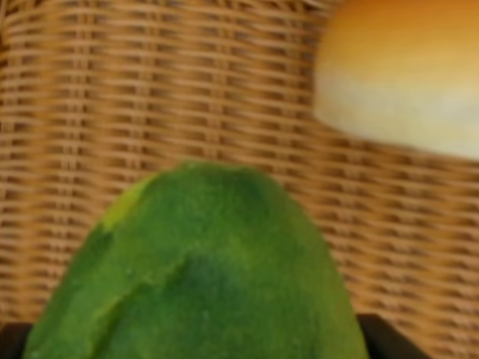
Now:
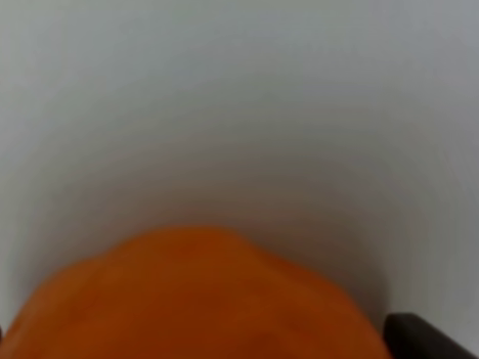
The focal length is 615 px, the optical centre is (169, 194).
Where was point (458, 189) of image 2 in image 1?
out of view
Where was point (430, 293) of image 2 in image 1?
out of view
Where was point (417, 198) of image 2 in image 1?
out of view
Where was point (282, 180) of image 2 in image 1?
out of view
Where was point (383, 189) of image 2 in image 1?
out of view
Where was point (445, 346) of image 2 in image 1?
on the gripper
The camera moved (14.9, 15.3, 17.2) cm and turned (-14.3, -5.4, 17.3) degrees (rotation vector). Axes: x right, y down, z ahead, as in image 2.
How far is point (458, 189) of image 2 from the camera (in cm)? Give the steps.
Same point in image 1: out of view, so can't triangulate
Estimated depth ≈ 12.1 cm
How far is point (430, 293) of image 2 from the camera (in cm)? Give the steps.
Same point in image 1: out of view, so can't triangulate
Estimated depth ≈ 12.8 cm
